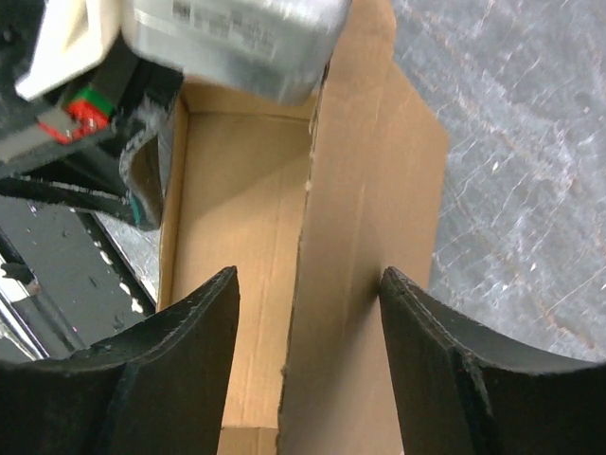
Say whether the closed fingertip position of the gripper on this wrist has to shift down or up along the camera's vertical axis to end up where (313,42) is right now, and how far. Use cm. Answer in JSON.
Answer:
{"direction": "up", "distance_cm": 5.6}

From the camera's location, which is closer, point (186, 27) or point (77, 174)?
point (186, 27)

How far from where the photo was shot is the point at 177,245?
234 millimetres

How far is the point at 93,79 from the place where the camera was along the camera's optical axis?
0.319ft

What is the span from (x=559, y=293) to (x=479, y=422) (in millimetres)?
260

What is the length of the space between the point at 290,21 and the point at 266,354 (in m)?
0.21

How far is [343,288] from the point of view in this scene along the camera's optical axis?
0.13m

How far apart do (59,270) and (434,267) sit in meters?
0.23

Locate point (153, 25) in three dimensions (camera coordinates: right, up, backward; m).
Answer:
(-0.032, 0.043, -0.088)

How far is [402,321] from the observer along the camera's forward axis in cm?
11.1

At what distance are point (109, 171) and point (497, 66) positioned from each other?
0.23 metres

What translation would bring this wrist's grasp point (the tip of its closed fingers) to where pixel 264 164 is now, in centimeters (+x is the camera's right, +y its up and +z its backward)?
(-2.4, 5.4, -9.0)

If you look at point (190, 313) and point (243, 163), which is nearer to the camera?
point (190, 313)

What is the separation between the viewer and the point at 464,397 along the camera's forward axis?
6.6 cm

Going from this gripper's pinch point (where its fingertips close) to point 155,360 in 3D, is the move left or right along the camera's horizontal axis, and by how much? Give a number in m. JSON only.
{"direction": "left", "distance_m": 0.028}

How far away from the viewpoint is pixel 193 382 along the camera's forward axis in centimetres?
9.3

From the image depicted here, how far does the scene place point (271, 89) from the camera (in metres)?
0.10

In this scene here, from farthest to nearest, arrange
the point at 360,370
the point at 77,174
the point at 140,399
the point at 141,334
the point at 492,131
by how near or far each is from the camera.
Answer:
the point at 492,131, the point at 77,174, the point at 360,370, the point at 141,334, the point at 140,399

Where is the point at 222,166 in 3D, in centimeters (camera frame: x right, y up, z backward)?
(-4.6, 3.5, -23.6)

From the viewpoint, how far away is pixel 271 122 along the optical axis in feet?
0.78

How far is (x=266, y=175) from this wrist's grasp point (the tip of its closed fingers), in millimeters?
104

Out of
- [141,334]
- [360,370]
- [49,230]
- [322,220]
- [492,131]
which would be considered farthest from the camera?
[492,131]

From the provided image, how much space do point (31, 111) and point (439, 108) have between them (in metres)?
0.22

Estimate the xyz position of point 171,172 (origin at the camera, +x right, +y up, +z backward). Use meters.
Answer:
(-0.071, 0.030, -0.225)

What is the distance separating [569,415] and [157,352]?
0.06 m

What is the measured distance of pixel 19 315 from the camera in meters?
0.23

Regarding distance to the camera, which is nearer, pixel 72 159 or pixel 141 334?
pixel 141 334
